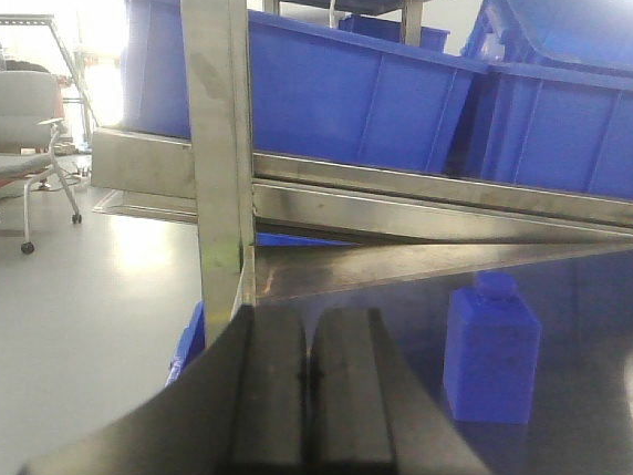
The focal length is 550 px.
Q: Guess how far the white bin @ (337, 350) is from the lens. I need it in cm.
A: I can't see the white bin here.
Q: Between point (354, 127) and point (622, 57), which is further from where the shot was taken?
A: Point (622, 57).
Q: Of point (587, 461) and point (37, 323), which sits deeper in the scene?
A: Point (37, 323).
